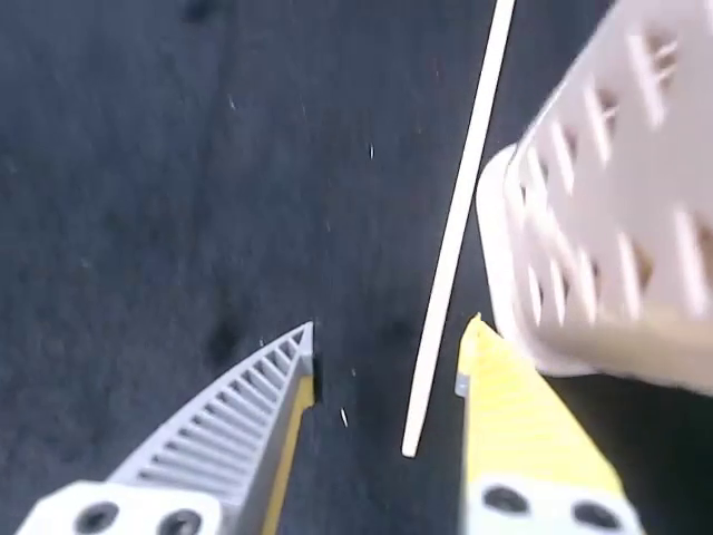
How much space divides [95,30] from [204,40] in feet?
0.132

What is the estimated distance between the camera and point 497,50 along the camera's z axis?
17.5 centimetres

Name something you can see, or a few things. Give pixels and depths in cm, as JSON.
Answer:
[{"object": "beige slotted plastic basket", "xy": [624, 223], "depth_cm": 8.9}, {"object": "pale wooden chopstick", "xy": [457, 234], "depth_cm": 16.5}]

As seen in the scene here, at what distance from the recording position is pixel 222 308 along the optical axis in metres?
0.165

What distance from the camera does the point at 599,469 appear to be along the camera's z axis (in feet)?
0.271

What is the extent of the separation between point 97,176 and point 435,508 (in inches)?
6.03

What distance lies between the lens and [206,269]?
16.7 centimetres

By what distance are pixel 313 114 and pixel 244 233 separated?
0.156 ft

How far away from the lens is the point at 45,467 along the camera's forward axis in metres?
0.158

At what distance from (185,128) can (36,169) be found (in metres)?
0.053

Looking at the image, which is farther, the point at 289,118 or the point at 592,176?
the point at 289,118

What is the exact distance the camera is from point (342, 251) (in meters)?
0.166

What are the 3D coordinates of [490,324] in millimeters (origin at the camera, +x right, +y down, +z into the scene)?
(47, 20, 161)

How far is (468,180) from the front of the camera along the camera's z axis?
168 millimetres

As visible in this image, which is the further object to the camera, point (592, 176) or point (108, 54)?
point (108, 54)

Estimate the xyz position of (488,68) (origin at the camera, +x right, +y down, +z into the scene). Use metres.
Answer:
(0.050, -0.066, 0.174)

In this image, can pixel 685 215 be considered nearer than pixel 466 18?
Yes

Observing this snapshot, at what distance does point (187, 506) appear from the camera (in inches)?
2.83
